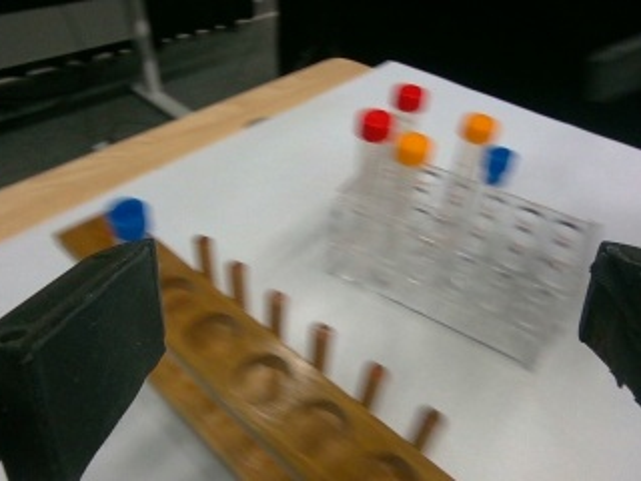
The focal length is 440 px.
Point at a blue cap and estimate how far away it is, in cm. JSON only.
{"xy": [125, 215], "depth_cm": 18.1}
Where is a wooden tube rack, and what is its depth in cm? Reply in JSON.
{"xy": [287, 429], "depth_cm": 15.7}
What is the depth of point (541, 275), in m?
0.247
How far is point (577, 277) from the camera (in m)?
0.248
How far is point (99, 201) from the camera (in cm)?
37.2
